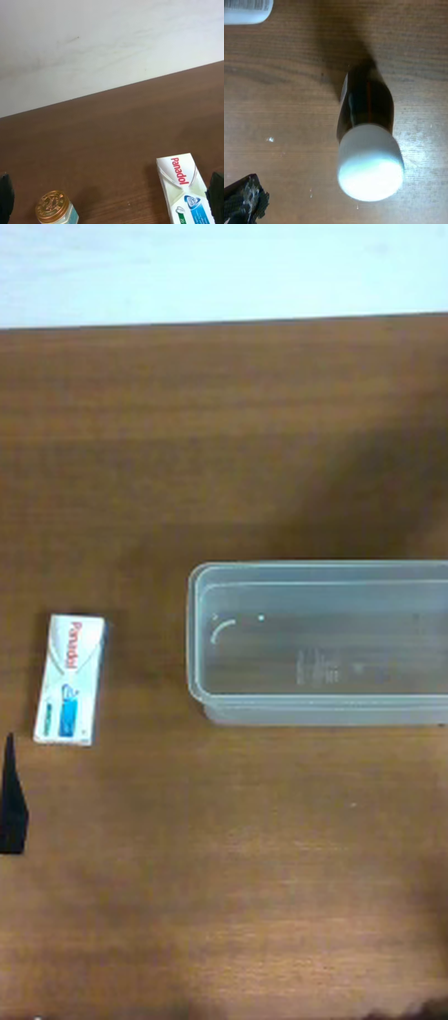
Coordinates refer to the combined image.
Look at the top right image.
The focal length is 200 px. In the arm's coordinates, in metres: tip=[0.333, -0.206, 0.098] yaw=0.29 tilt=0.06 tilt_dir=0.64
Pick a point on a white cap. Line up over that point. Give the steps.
White cap: pixel (368, 155)
Going straight down, the gripper lands at: (356, 185)
Gap right in the image ≈ 0.004 m
Gap up in the image ≈ 0.022 m
Image right, in the arm's axes = (cos(yaw), sin(yaw)) = (cos(0.29), sin(0.29)) = (0.958, 0.286)
Image up, in the arm's axes = (-sin(yaw), cos(yaw)) = (-0.286, 0.958)
Move = gap right × image right + gap up × image up = 0.004 × (0.958, 0.286) + 0.022 × (-0.286, 0.958) = (-0.002, 0.022) m
Target = tip + move = (0.333, -0.206) + (-0.002, 0.022) = (0.331, -0.184) m
Length of the move = √((-0.002)² + 0.022²) = 0.022 m
Lined up before moving (within 0.02 m)? 0.022 ≥ 0.02, so no
